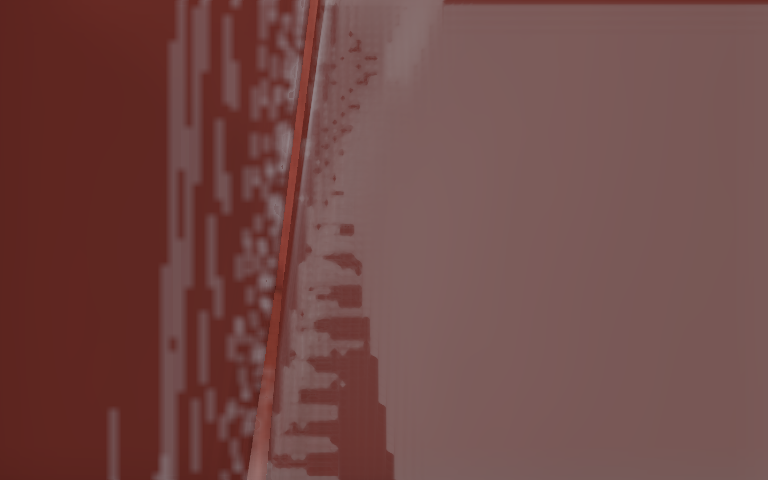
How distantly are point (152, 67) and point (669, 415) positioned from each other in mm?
140

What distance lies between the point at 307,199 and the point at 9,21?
1.570 meters

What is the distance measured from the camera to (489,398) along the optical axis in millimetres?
133

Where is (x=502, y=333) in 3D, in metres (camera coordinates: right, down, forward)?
(0.032, 0.025, 0.130)

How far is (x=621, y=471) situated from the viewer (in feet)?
0.268

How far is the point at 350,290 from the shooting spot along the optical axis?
1.351 ft

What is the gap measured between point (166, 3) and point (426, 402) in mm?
157

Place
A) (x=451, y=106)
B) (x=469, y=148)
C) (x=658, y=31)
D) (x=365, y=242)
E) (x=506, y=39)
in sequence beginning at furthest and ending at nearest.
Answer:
(x=365, y=242) → (x=451, y=106) → (x=469, y=148) → (x=506, y=39) → (x=658, y=31)

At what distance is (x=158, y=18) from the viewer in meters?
0.129

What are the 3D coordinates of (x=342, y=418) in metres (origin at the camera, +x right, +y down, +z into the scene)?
(-0.032, 0.138, 0.372)

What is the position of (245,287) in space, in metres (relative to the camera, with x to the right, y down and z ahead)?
(-0.173, 0.059, 0.604)

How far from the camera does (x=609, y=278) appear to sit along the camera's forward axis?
91 millimetres

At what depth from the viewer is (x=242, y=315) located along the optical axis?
612mm

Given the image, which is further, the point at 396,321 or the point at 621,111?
the point at 396,321

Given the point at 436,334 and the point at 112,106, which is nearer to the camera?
the point at 112,106

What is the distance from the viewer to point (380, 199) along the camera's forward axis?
0.327 metres

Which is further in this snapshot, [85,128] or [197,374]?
[197,374]

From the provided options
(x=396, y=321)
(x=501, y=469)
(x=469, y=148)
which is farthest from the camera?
(x=396, y=321)

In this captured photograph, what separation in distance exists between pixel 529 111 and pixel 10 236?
117mm

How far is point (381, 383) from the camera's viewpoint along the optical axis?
0.260 m

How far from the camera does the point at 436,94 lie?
0.729 ft

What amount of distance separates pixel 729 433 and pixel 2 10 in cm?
11.1

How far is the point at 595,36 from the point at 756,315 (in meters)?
0.068
